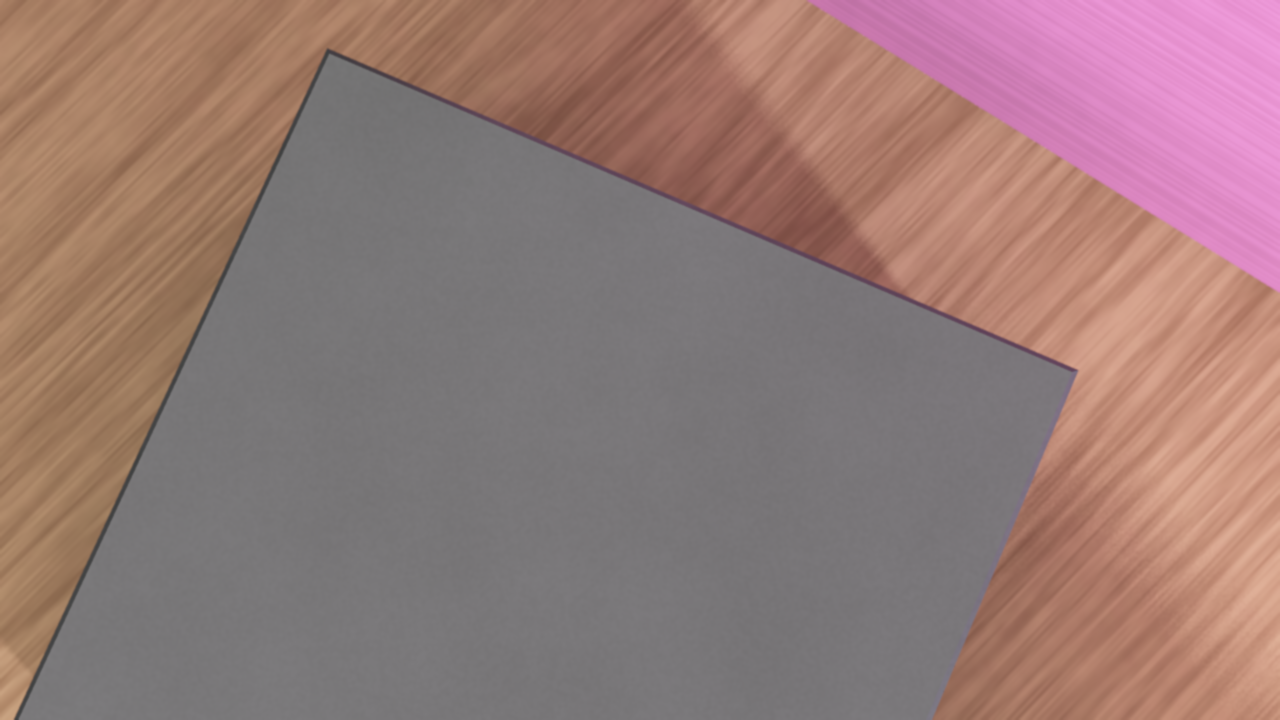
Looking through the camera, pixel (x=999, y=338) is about 42 centimetres away.
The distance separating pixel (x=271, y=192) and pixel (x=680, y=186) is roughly 10 centimetres.
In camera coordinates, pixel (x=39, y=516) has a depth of 49 centimetres.
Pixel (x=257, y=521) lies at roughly 41 centimetres from the camera.
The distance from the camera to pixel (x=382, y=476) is 42 centimetres.
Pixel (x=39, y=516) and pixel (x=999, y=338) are 16 centimetres apart.
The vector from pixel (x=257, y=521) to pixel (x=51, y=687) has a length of 4 centimetres.
